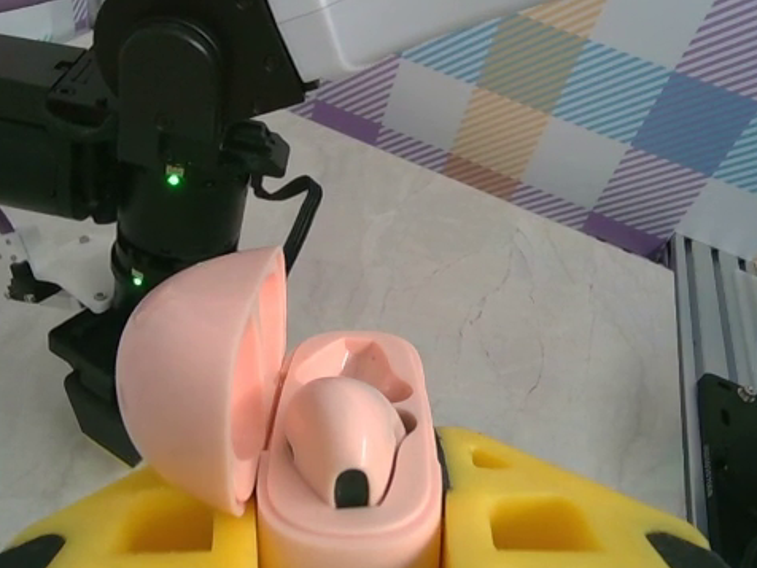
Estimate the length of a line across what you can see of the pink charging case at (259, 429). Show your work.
Actual size: about 3.5 cm
Edges: (128, 429), (431, 429)
Size in the image = 431 - 128 = 303 px
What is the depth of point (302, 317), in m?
0.475
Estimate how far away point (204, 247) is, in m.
0.273
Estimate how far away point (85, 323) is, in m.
0.302
